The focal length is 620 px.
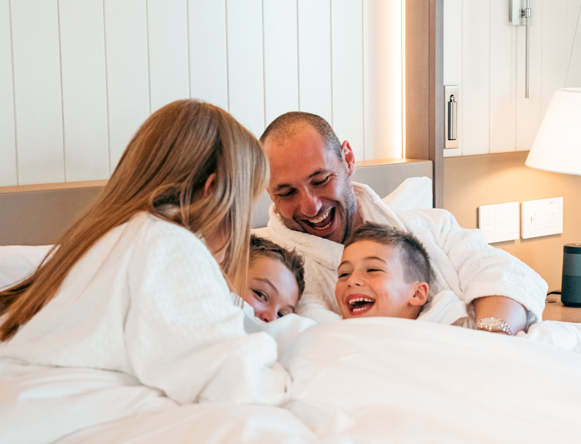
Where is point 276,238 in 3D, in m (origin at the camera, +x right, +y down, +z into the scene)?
(-0.03, 0.04, 1.58)

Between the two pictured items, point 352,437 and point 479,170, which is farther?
point 479,170

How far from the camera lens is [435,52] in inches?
78.4

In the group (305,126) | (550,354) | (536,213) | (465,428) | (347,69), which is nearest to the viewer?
(465,428)

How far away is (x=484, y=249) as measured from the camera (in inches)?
60.5

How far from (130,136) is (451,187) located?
1126 millimetres

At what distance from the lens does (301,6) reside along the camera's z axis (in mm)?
1907

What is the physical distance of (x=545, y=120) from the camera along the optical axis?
6.76 ft

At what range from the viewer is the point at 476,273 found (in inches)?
56.9

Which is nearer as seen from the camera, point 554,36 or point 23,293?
point 23,293

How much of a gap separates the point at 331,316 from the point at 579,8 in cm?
188

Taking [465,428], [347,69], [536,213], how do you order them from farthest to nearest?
[536,213] → [347,69] → [465,428]

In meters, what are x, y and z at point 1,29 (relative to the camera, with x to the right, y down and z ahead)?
(-0.68, -0.46, 1.47)

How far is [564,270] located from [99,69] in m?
1.58

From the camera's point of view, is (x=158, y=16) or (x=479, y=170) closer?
(x=158, y=16)

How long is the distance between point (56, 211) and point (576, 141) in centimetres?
157

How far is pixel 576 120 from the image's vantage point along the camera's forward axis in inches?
77.4

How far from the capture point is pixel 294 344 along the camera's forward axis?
3.33ft

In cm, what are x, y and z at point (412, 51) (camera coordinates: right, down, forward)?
(41, -57, 206)

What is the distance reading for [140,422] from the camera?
2.54 ft

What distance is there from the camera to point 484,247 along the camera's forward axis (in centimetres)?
157

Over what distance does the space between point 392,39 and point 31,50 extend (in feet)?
3.79

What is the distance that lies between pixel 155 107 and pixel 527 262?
1.53 meters
